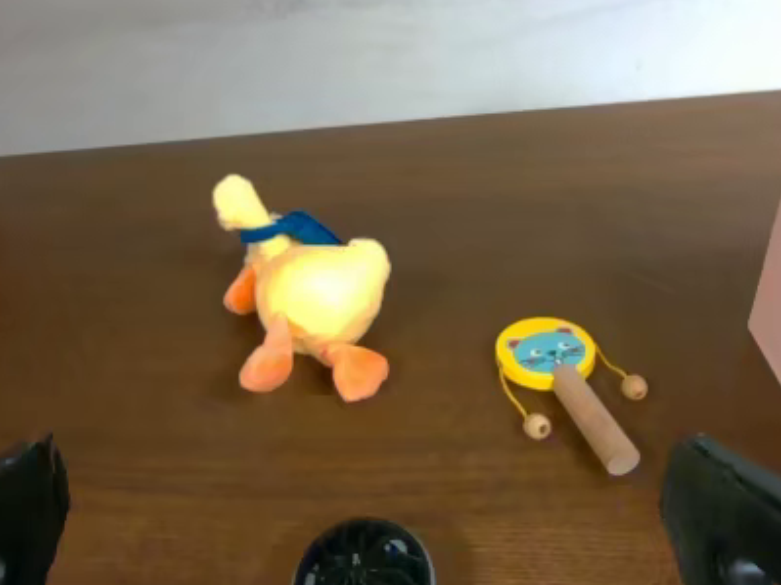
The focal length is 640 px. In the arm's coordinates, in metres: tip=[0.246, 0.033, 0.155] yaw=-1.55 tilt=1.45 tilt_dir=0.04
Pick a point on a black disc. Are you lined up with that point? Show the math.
Black disc: pixel (363, 562)
Going straight down, the gripper lands: below the picture
Offset right in the picture: about -0.021 m
Offset up in the picture: about 0.070 m
Picture right, in the arm's axes = (cos(yaw), sin(yaw)) = (cos(-1.55), sin(-1.55)) = (0.021, -1.000)
Picture up, in the arm's axes = (-sin(yaw), cos(yaw)) = (1.000, 0.021)
Move = offset right * picture right + offset up * picture up = -0.021 * (0.021, -1.000) + 0.070 * (1.000, 0.021) = (0.070, 0.022) m
Target = tip + move = (0.246, 0.033) + (0.070, 0.022) = (0.316, 0.055) m
Length of the move = sqrt(0.070^2 + 0.022^2) = 0.073 m
Lined up (within 0.02 m)? 0.073 >= 0.02, so no
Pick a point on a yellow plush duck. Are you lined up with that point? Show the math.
Yellow plush duck: pixel (312, 284)
Going straight down, the gripper lands: below the picture
Offset right in the picture: about -0.047 m
Offset up in the picture: about 0.208 m
Picture right, in the arm's axes = (cos(yaw), sin(yaw)) = (cos(-1.55), sin(-1.55)) = (0.021, -1.000)
Picture up, in the arm's axes = (-sin(yaw), cos(yaw)) = (1.000, 0.021)
Move = offset right * picture right + offset up * picture up = -0.047 * (0.021, -1.000) + 0.208 * (1.000, 0.021) = (0.207, 0.051) m
Target = tip + move = (0.246, 0.033) + (0.207, 0.051) = (0.453, 0.084) m
Length of the move = sqrt(0.207^2 + 0.051^2) = 0.213 m
Lined up (within 0.02 m)? 0.213 >= 0.02, so no
